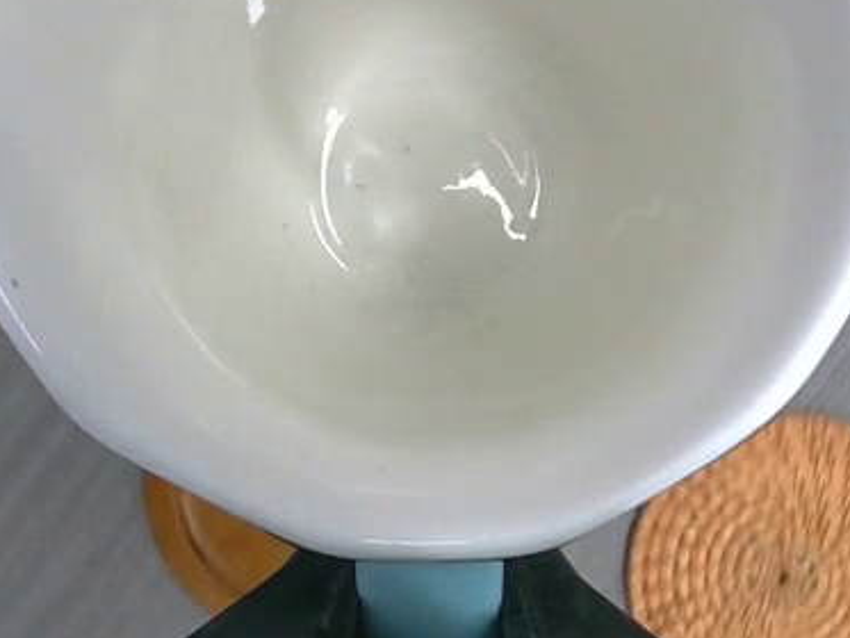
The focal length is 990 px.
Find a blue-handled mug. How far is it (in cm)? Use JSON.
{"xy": [415, 108], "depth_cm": 11.4}
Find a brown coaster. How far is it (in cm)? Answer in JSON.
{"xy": [785, 552], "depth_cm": 32.4}
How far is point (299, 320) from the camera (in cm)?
10.3
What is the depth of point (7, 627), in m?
0.324
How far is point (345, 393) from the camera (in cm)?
9.7
